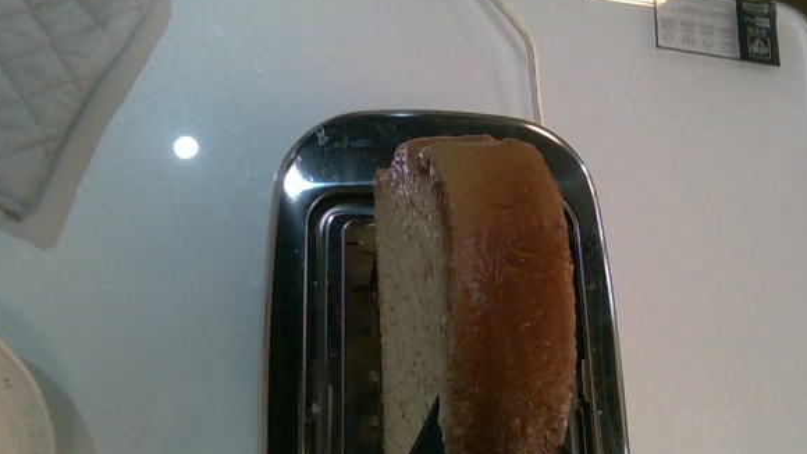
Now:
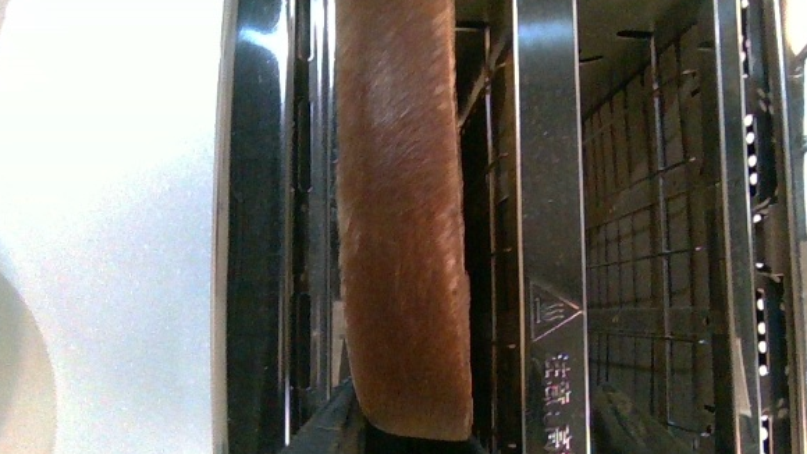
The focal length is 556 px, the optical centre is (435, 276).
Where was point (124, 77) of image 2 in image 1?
[166, 227]
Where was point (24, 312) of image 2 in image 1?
[80, 411]
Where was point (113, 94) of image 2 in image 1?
[157, 239]
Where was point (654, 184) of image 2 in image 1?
hidden
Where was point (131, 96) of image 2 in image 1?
[170, 241]
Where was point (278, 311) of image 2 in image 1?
[303, 431]
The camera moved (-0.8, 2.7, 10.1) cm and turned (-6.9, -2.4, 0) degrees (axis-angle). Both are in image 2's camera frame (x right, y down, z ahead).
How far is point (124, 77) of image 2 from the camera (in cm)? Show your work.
In image 1: (166, 227)
Lens distortion: small
With the camera's turn undone = (166, 227) rotated by (6.9, 2.4, 0) degrees = (190, 160)
Shift in y = 160 - 77 = 83 px
Pixels from centre = 160 - 276 = -116 px
Depth = (focal length * move down - pixels from centre * move ahead) / shift = (556 * 2.7 - (-116) * 10.1) / 83 = (1501.2 - (-1171.6)) / 83 = 2672.8 / 83 = 32.2 cm
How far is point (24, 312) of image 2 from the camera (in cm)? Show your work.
In image 1: (80, 411)
Lens distortion: small
With the camera's turn undone = (80, 411) rotated by (6.9, 2.4, 0) degrees = (119, 339)
Shift in x = 119 - 24 = 95 px
Pixels from centre = 119 - 435 = -316 px
Depth = (focal length * move right - pixels from centre * move ahead) / shift = (556 * (-0.8) - (-316) * 10.1) / 95 = (-444.8 - (-3191.6)) / 95 = 2746.8 / 95 = 28.9 cm
